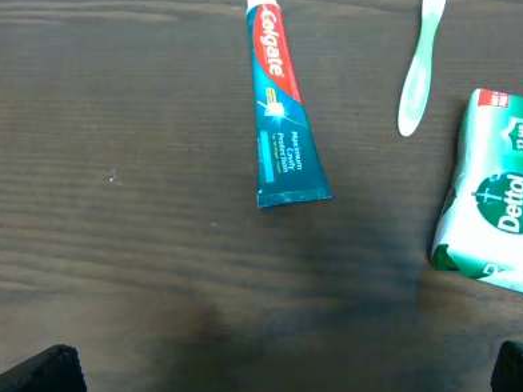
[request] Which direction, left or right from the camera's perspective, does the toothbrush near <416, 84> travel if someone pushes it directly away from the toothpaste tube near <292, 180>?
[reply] right
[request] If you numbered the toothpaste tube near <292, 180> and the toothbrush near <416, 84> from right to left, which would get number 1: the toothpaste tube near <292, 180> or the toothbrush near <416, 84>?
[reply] the toothbrush
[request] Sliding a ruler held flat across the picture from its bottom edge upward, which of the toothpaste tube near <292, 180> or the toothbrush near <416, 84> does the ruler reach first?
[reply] the toothpaste tube
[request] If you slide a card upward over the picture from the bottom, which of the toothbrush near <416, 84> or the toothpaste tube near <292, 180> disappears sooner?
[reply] the toothpaste tube
